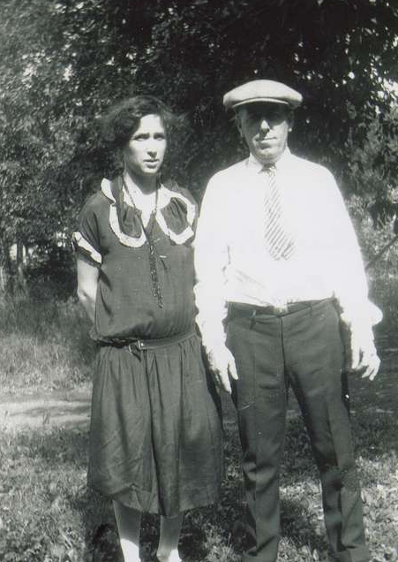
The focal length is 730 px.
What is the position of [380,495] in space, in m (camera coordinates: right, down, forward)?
(1.06, 1.25, 4.24)

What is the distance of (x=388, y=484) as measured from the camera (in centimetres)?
445

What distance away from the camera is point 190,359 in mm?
3106

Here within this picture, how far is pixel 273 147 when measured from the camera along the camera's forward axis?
9.96ft

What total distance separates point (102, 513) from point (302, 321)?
1844 mm

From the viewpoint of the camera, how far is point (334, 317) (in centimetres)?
306

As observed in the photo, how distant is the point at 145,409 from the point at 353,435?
2.93 meters

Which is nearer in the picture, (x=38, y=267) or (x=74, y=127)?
(x=74, y=127)

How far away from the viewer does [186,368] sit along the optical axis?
10.2ft

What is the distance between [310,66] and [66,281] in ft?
38.8

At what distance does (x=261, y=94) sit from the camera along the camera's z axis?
2.98m

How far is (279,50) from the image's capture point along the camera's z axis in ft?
17.2

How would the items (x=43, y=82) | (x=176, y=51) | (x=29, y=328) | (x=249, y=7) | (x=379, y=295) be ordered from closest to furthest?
(x=249, y=7) < (x=176, y=51) < (x=43, y=82) < (x=29, y=328) < (x=379, y=295)

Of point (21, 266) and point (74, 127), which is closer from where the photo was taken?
point (74, 127)

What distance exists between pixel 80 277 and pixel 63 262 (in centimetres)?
1537

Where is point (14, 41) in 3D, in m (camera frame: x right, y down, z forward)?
(-2.14, -2.76, 8.40)

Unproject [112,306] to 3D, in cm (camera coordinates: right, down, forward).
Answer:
(-36, 10, 301)

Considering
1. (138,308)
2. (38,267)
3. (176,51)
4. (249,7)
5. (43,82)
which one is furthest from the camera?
(38,267)

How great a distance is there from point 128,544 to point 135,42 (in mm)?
4728

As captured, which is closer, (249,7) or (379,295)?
(249,7)

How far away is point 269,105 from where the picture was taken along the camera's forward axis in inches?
119

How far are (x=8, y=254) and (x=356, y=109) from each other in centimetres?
1484

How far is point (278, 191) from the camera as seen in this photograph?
3049mm
